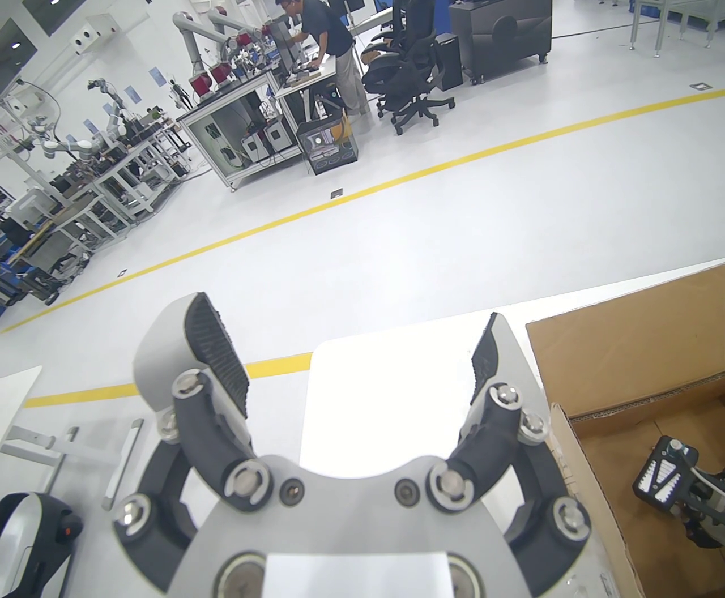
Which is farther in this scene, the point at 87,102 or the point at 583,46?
the point at 87,102

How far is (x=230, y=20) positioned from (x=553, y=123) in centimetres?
332.4

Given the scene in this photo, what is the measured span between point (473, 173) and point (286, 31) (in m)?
2.42

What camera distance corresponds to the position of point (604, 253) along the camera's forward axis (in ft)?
3.99

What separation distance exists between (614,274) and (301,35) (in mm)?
3518

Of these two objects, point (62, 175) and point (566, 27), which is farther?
point (62, 175)

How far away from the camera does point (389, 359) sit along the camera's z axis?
605mm

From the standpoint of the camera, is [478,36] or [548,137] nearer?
[548,137]

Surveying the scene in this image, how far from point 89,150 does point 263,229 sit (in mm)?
3382

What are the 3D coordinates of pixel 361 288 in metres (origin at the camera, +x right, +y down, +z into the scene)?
(0.055, -0.083, 1.620)

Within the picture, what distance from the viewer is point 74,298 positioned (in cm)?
320.8

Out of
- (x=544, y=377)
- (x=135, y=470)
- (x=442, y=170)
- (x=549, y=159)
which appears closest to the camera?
(x=544, y=377)

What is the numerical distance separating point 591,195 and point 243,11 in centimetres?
390.5

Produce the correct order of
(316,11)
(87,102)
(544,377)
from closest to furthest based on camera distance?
(544,377), (316,11), (87,102)

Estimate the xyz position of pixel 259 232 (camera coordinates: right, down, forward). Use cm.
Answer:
(-85.6, -64.2, 245.9)

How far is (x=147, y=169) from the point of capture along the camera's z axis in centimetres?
424.0

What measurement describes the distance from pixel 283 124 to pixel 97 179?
305.0 centimetres

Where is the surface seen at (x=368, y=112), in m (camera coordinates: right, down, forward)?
(0.199, -2.395, 3.333)

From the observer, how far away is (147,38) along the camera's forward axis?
16.570ft

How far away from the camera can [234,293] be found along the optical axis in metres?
2.03

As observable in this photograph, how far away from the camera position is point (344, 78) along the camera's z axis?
115.90 inches

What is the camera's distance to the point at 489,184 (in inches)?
69.99

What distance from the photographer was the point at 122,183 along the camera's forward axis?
3.70 meters
